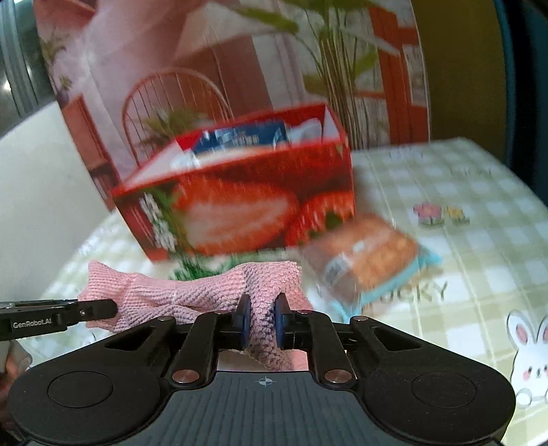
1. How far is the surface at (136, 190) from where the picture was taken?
about 30 cm
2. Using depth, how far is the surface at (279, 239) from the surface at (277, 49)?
about 49 cm
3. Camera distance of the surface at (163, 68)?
about 60 cm
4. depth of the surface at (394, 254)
about 22 cm
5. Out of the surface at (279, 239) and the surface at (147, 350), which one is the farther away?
the surface at (279, 239)
